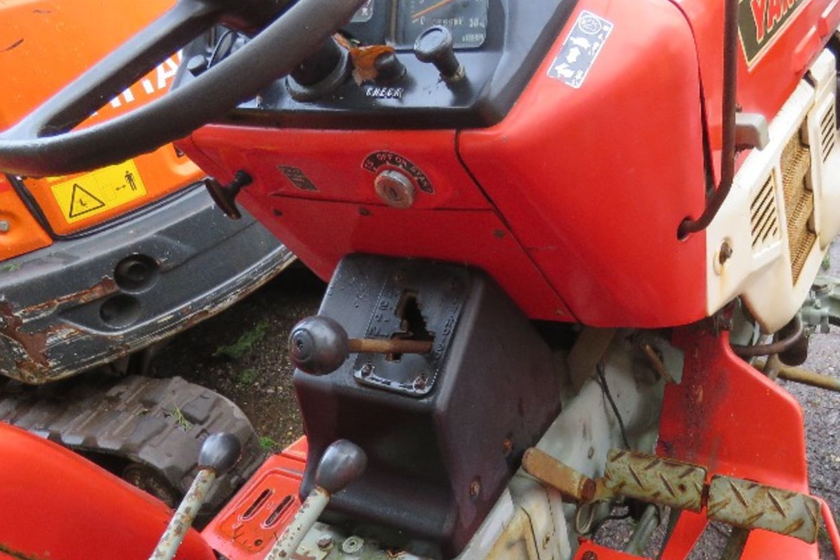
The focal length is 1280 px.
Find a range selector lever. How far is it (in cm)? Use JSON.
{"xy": [334, 346], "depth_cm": 103.9}
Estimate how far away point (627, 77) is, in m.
1.005
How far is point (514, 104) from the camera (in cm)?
96.7
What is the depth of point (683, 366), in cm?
149.9
